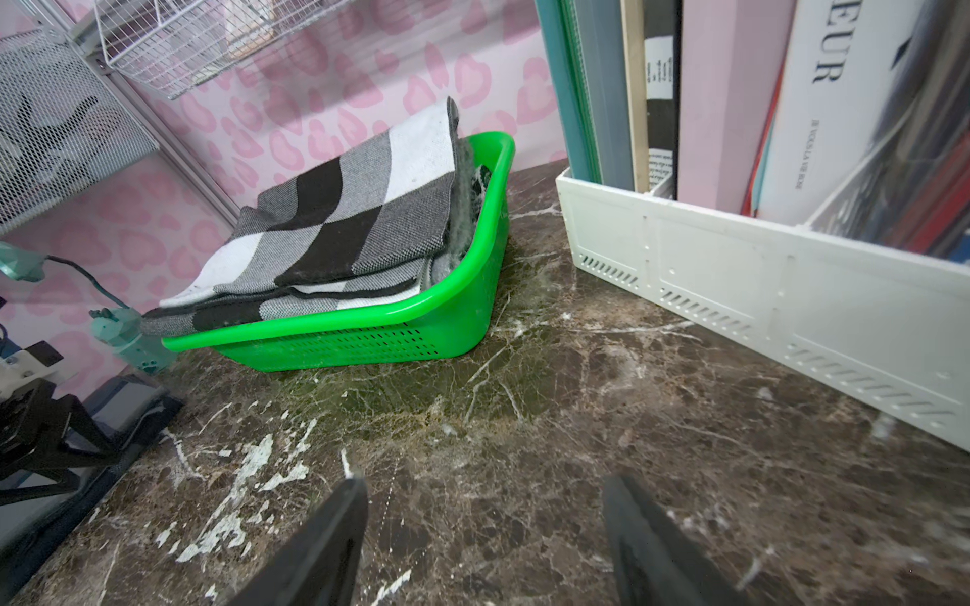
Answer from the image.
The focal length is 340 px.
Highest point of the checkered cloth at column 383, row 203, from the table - 13.7 cm.
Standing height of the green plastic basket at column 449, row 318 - 9.8 cm.
